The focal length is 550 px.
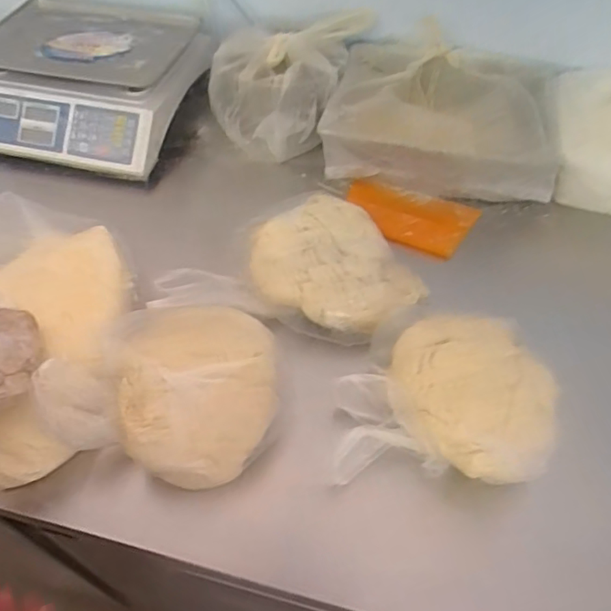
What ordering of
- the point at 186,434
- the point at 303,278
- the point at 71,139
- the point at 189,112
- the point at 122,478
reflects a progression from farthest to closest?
the point at 189,112 > the point at 71,139 > the point at 303,278 > the point at 122,478 > the point at 186,434

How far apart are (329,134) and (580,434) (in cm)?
52.7

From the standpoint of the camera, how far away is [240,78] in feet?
2.624

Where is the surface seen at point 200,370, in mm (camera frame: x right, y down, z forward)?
(-101, 62, 525)

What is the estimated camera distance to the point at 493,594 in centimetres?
66.7

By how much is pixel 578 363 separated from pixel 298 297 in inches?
15.96

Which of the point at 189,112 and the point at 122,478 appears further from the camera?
the point at 189,112

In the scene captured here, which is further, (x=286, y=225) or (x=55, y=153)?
(x=55, y=153)

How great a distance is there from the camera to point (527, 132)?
728 millimetres

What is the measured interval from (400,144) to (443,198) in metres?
0.120

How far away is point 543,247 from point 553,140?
15.0 centimetres

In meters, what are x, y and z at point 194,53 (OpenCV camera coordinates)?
(-0.186, -0.423, 0.915)

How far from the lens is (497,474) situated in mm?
503

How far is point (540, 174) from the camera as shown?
0.719 metres

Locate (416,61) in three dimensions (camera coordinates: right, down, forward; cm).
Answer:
(18.1, -39.7, 88.8)

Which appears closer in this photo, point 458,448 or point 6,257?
point 458,448

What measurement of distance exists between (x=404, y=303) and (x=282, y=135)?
34.7 centimetres

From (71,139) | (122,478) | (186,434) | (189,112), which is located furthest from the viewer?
(189,112)

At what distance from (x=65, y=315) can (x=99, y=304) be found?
0.038 m

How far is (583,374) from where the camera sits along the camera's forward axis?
74.1 centimetres

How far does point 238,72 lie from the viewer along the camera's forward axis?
0.814 metres

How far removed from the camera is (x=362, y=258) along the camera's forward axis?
0.676 m

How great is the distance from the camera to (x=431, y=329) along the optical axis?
1.931 ft
